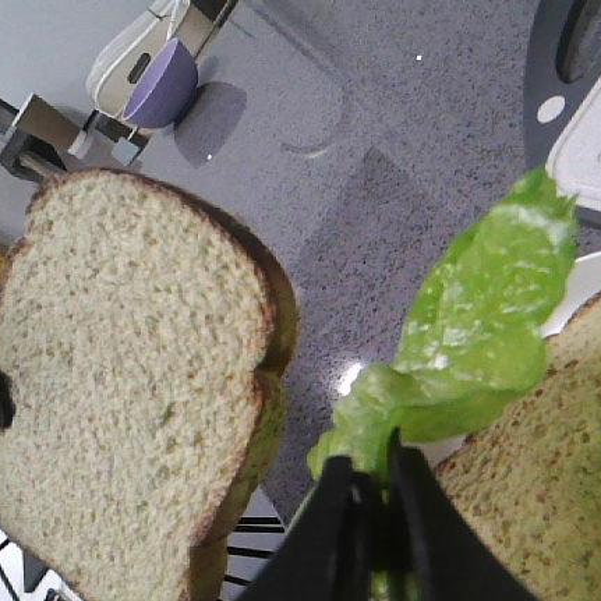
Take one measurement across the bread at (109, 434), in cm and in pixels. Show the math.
Real size ≈ 13.4 cm
Edge pixels: (58, 570), (199, 200)
Size in pixels = √((199 − 58)² + (570 − 200)²) = 396 px
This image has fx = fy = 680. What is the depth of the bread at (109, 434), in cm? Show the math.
Depth = focal length × real size / size in pixels = 680 × 13.4 / 396 = 23.0 cm
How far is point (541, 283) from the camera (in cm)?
12.1
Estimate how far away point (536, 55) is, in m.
0.372
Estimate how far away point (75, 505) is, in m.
0.228
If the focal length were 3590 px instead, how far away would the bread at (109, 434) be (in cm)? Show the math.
Depth = focal length × real size / size in pixels = 3590 × 13.4 / 396 = 121.5 cm
